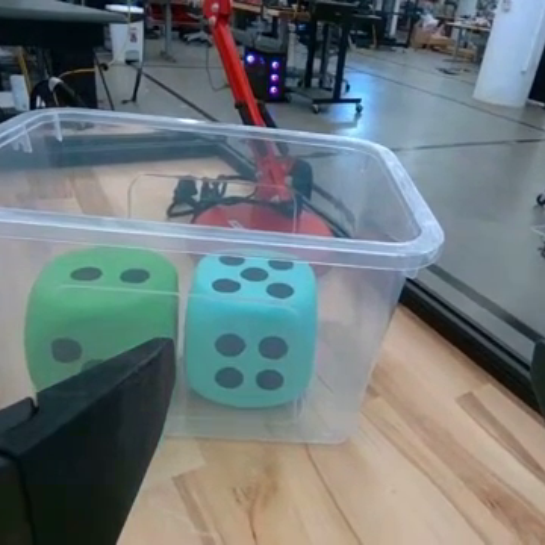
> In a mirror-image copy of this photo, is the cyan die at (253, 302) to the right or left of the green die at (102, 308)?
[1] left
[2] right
[1]
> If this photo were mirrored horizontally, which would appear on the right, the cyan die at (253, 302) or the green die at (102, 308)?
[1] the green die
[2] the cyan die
[1]
